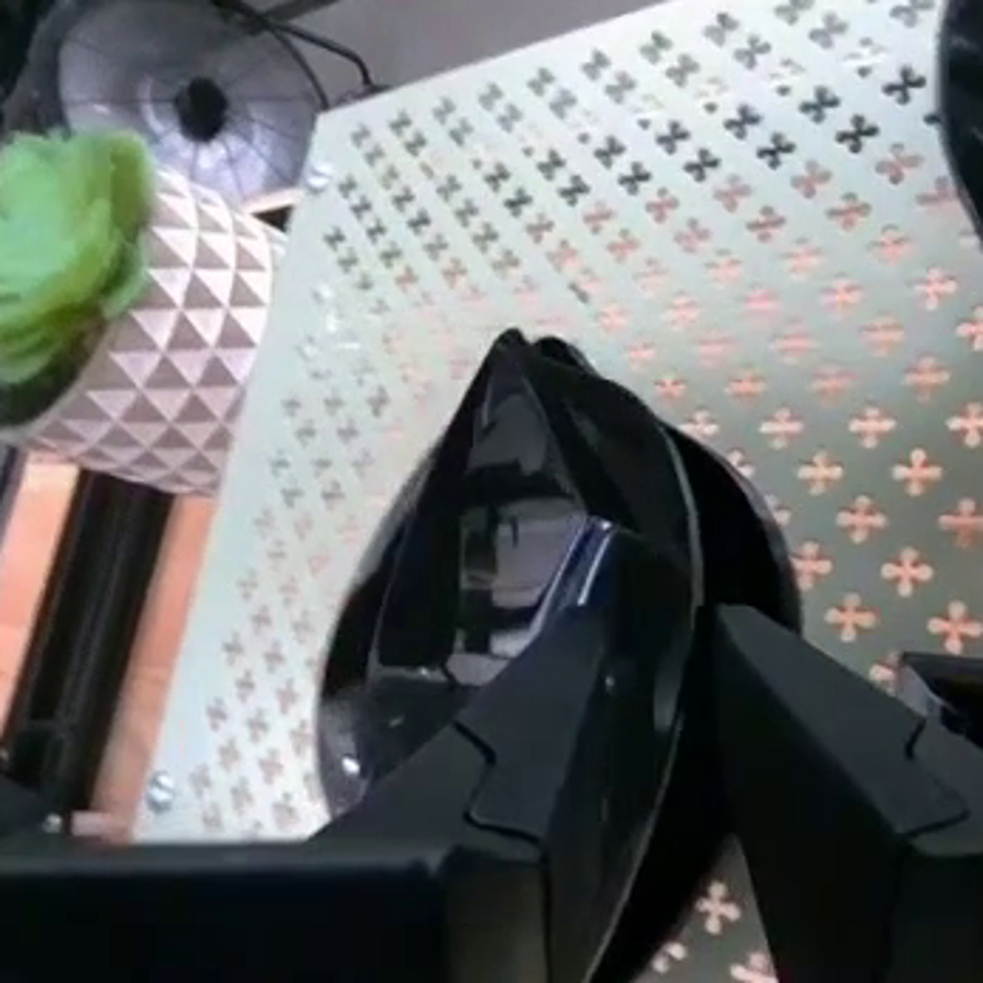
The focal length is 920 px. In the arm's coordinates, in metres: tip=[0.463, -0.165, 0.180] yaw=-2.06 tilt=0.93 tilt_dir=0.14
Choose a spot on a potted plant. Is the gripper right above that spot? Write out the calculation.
Potted plant: at (83, 296)
Going straight down, the gripper lands at: (829, 680)
Error right in the picture ≈ -0.249 m
Error up in the picture ≈ 0.150 m
Picture right, in the arm's axes = (cos(yaw), sin(yaw)) = (cos(-2.06), sin(-2.06)) = (-0.470, -0.883)
Picture up, in the arm's axes = (-sin(yaw), cos(yaw)) = (0.883, -0.470)
Move = error right × picture right + error up × picture up = -0.249 × (-0.470, -0.883) + 0.150 × (0.883, -0.470) = (0.249, 0.149) m
New position = tip + move = (0.463, -0.165) + (0.249, 0.149) = (0.712, -0.016) m
Distance to move = √(0.249² + 0.149²) = 0.290 m
Lined up (within 0.02 m)? 0.290 ≥ 0.02, so no
